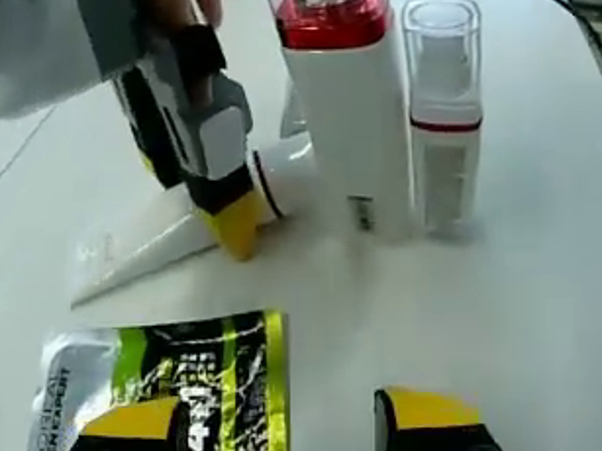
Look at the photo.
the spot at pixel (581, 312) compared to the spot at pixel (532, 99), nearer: spot at pixel (581, 312)
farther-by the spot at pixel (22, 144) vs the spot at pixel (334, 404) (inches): 9.0
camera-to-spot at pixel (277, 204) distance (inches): 9.0
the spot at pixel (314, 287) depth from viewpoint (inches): 8.4
